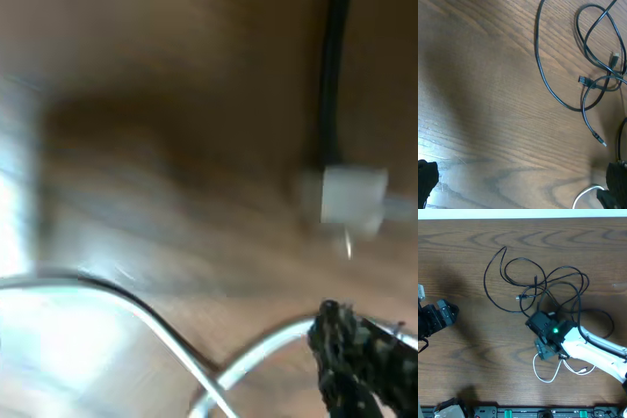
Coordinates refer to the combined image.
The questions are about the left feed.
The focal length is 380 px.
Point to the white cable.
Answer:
(163, 331)

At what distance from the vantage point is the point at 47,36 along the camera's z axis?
8.9 centimetres

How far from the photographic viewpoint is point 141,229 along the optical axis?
111 millimetres

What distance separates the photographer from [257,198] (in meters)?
0.12

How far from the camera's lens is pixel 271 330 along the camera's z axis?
13.1cm

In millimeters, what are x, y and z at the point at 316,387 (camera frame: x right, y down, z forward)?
(38, 64, 143)

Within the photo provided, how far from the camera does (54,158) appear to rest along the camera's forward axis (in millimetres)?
99

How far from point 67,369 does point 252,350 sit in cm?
6.3

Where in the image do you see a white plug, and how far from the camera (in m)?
(343,198), 0.121 m

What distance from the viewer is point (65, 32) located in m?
0.09

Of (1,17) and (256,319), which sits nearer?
(1,17)

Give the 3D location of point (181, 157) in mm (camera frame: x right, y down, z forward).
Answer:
(-8, -15, 106)

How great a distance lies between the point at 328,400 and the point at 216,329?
3.9cm

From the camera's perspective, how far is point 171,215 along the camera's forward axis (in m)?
0.11

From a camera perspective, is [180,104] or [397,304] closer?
[180,104]

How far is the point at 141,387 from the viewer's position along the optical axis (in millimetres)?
129

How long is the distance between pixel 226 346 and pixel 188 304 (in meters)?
0.02

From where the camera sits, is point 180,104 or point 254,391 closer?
point 180,104

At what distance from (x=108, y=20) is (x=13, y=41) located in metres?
0.03
